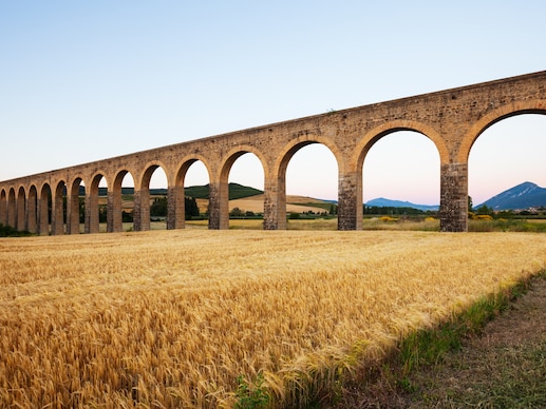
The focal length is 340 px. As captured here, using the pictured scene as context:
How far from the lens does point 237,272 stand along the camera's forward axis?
5.07 meters

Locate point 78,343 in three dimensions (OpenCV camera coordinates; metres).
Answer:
(-1.20, 0.86, 2.17)

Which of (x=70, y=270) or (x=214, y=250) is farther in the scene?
(x=214, y=250)

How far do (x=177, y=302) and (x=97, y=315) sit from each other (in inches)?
26.7

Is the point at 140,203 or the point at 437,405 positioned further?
the point at 140,203

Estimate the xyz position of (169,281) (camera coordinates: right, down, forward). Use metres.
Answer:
(-1.32, 1.00, 4.47)

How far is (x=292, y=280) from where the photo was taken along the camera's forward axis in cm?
424

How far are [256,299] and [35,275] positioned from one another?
391cm

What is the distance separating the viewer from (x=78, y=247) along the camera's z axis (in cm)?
1069

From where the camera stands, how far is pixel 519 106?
13112 millimetres

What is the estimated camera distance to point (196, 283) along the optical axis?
13.9ft

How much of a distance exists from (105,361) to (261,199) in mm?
51911

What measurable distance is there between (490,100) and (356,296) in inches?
550

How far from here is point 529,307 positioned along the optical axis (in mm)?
3847

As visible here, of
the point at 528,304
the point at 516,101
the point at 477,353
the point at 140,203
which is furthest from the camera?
the point at 140,203

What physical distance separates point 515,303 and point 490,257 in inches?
99.3

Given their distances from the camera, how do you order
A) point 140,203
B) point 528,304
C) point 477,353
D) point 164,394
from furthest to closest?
point 140,203 > point 528,304 > point 477,353 > point 164,394

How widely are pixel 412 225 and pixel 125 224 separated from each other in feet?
110

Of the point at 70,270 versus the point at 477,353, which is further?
the point at 70,270

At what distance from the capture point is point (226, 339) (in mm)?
2186

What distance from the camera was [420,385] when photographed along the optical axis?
2.00m

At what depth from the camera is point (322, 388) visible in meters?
1.74

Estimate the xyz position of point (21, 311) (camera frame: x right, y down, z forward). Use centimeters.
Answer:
(-216, 92, 304)
